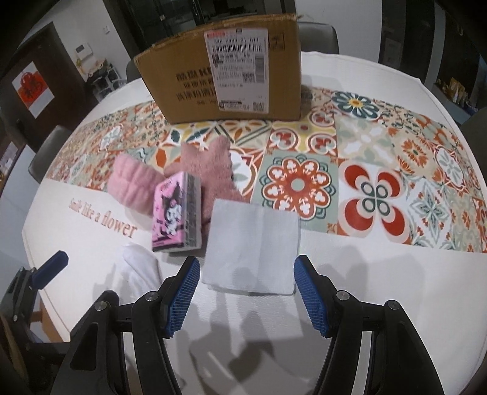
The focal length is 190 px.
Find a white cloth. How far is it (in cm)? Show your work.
Pixel: (252, 242)
Opposite edges: (246, 291), (259, 206)
Span in the image = √((259 − 246)² + (291 − 206)²) = 86 px
True span ≈ 7.7 cm
Distance from the camera = focal length × true span ÷ span in the image = 190 × 7.7 ÷ 86 = 17.0 cm
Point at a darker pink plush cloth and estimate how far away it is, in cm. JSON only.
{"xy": [132, 181], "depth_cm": 17.1}
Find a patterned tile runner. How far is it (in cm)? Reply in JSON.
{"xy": [362, 166], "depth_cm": 18.9}
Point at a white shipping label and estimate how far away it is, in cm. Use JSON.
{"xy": [237, 52], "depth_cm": 16.0}
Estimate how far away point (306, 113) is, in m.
0.25
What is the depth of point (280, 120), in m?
0.25
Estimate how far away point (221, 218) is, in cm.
16.5
